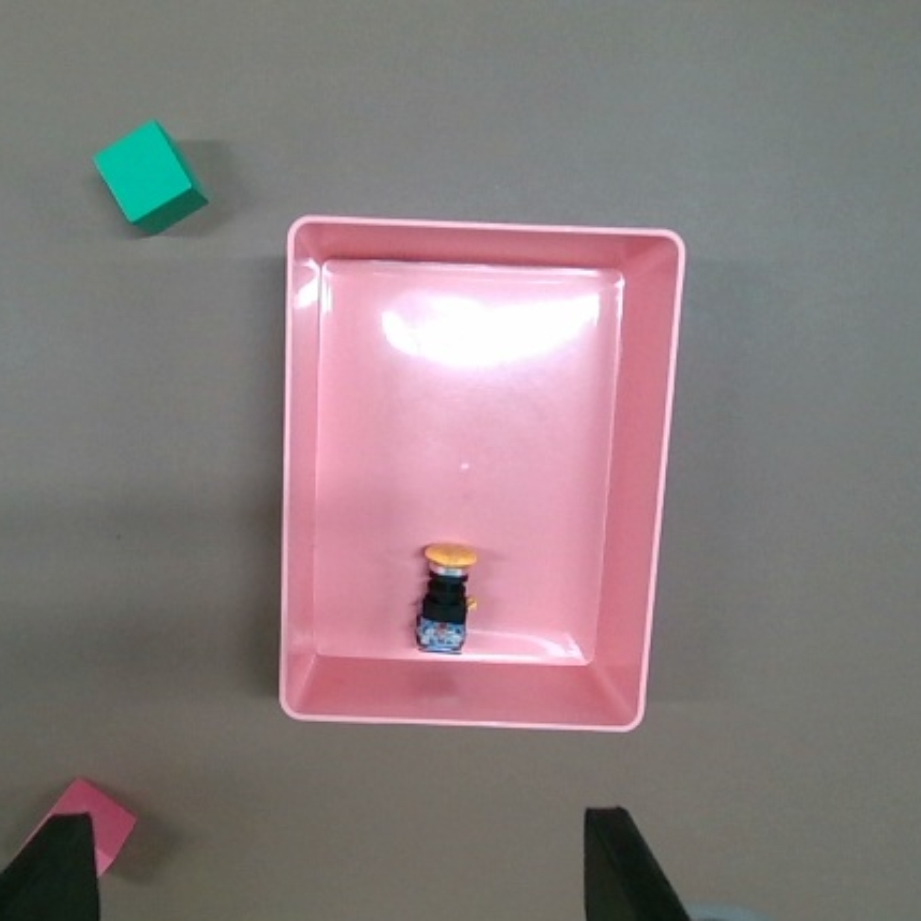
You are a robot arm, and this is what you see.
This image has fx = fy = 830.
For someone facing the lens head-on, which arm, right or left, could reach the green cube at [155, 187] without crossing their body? Right.
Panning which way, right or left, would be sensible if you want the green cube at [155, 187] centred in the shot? Left.
